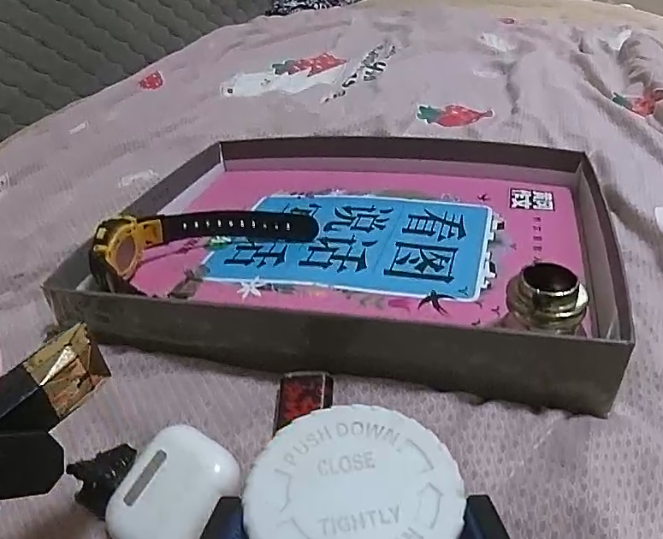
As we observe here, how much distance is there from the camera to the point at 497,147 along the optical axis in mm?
375

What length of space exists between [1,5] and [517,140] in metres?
0.788

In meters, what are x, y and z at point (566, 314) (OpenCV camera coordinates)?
(0.096, 0.016, 0.199)

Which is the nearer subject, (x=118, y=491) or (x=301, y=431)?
(x=301, y=431)

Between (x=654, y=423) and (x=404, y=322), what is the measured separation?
0.115 m

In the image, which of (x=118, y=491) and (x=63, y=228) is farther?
(x=63, y=228)

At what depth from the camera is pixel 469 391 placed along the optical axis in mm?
209

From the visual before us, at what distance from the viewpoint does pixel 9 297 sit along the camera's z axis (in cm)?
33.1

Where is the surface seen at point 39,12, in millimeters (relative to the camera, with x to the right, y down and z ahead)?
(-488, -462, 716)

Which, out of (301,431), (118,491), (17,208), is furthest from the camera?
(17,208)

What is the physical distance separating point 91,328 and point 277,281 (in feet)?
0.357

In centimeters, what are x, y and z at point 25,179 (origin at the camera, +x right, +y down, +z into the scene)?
(-34.2, -11.7, 51.6)

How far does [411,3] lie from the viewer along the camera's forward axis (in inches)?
50.14

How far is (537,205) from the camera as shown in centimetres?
34.1

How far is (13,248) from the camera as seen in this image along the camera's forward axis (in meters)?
0.388

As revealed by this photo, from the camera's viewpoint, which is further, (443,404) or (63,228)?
(63,228)

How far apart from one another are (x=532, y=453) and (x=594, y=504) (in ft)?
0.120

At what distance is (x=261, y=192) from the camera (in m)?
0.406

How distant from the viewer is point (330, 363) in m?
0.224

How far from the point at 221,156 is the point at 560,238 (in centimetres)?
29.0

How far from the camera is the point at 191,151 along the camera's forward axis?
0.493 metres

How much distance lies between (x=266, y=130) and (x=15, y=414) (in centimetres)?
41.9

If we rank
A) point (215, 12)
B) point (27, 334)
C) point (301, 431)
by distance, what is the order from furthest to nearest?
point (215, 12), point (27, 334), point (301, 431)
